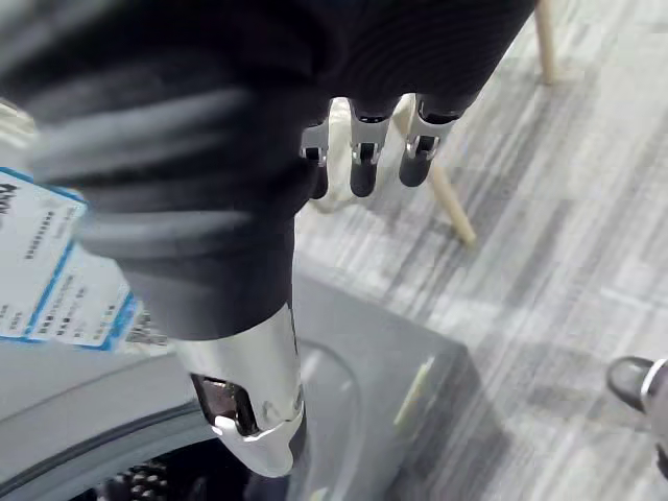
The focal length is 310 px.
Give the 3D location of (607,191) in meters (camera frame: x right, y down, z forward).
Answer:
(0.448, -0.112, 0.494)

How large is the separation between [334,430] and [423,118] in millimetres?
296

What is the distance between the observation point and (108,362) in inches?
5.44

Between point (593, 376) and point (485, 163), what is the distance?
404mm

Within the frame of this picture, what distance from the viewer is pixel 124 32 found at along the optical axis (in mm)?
36

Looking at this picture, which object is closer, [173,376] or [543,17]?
[173,376]

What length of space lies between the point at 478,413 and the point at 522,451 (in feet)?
0.235

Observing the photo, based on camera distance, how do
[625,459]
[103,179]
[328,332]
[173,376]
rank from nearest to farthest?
[103,179]
[173,376]
[328,332]
[625,459]

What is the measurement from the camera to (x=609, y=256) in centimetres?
47.1

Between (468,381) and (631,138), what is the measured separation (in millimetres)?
473

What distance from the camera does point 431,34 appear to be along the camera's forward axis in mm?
57

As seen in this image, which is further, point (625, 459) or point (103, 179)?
point (625, 459)

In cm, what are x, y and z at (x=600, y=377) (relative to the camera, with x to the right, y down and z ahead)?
(38.7, 16.2, 43.7)

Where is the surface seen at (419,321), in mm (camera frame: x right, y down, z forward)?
(180, 114, 602)

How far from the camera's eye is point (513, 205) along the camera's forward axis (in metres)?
0.570

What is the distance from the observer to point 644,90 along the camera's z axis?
50.3 centimetres

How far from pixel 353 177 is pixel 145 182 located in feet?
0.464

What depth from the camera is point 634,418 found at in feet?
1.328

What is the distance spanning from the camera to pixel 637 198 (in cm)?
47.0

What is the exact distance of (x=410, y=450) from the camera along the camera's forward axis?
0.546 meters

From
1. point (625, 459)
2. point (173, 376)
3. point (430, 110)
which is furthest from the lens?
point (625, 459)

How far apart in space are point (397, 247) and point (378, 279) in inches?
3.11
